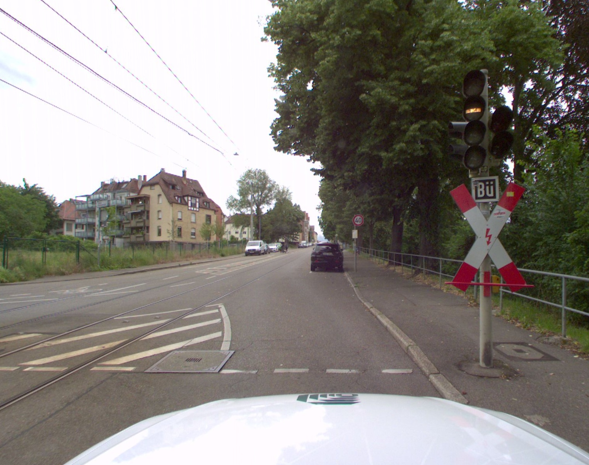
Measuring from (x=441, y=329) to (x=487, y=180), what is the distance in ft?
34.4

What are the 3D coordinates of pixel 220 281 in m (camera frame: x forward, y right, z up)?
(14.86, -2.85, -1.94)

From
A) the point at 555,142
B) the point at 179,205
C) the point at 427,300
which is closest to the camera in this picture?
the point at 555,142

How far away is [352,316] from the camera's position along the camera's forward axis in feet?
25.0

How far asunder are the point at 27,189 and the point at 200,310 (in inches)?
3461

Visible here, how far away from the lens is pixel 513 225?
946 centimetres

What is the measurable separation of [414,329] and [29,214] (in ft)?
249

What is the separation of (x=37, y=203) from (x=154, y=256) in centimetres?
5469

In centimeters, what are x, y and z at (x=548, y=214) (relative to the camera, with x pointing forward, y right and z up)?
(690, 492, 34)

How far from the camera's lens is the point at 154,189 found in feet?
244

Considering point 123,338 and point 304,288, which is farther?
point 304,288

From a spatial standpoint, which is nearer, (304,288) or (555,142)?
(555,142)

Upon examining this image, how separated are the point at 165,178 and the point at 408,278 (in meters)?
70.4

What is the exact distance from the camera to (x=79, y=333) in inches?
261

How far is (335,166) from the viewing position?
40.7 feet

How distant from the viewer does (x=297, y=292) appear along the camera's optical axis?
1188cm

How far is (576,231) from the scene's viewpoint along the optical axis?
668 centimetres

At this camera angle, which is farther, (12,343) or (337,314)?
(337,314)

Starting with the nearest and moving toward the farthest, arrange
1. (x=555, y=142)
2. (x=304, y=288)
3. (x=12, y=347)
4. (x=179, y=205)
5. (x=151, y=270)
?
(x=12, y=347) < (x=555, y=142) < (x=304, y=288) < (x=151, y=270) < (x=179, y=205)

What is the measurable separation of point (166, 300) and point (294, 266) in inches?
586

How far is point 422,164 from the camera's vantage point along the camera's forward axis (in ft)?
45.0

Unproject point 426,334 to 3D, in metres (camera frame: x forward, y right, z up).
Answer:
(5.46, 2.00, -1.53)

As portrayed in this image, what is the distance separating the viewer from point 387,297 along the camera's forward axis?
9.73 meters
